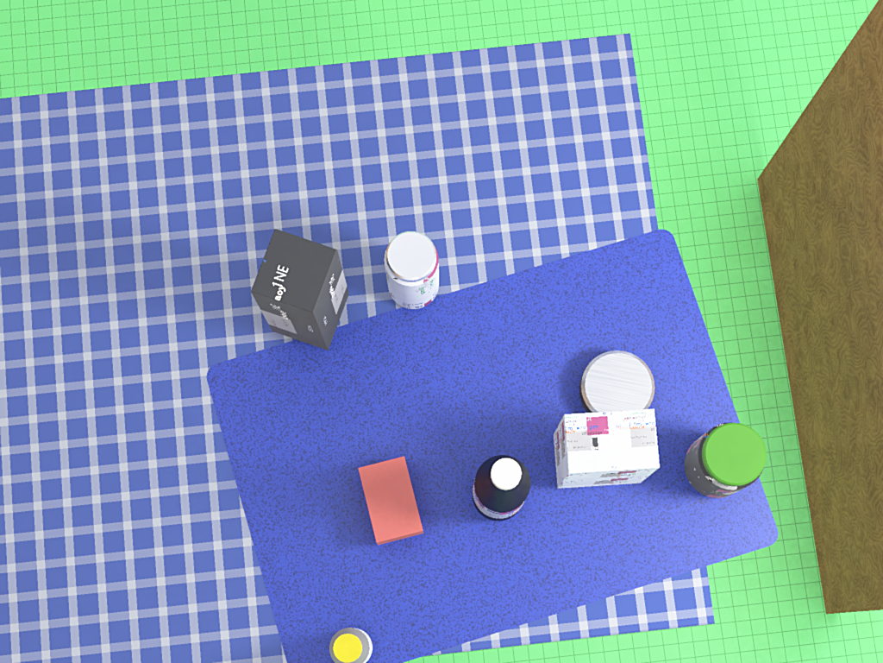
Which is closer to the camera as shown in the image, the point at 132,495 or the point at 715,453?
the point at 715,453

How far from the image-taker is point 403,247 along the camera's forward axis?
5.430 ft

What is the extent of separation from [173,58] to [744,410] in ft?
3.804

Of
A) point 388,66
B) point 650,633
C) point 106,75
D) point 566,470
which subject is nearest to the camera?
point 566,470

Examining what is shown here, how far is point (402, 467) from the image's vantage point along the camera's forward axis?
170.6 cm

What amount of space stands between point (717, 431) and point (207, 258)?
0.635 m

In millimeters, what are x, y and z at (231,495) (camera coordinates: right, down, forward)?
(-244, 190, 1743)

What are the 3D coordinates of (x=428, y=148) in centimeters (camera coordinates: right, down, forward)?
(-1.6, -22.3, 182.9)

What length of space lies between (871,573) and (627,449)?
74.6cm

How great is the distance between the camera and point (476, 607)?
67.58 inches

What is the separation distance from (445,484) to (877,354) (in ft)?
2.180

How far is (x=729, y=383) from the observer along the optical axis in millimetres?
2520

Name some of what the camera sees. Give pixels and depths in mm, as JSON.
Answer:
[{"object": "jar", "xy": [412, 269], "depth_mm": 1650}]

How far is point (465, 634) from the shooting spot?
171.0cm

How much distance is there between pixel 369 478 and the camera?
1704 mm

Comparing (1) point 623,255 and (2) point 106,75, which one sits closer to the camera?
(1) point 623,255

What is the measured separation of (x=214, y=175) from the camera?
5.977ft

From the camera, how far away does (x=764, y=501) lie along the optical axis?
1.740 meters
